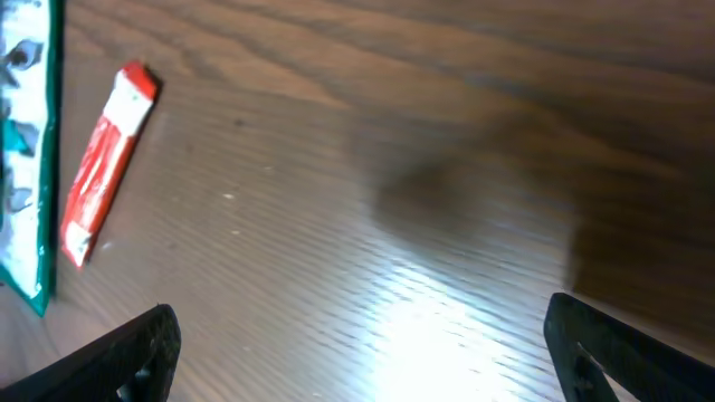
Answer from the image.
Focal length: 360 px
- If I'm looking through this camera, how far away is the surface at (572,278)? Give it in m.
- Approx. 0.105 m.
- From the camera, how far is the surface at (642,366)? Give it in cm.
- Approx. 6.4 cm.
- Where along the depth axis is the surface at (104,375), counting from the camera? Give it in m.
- Approx. 0.068 m.
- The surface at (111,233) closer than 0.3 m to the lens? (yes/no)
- Yes.
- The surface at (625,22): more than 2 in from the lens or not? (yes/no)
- Yes.
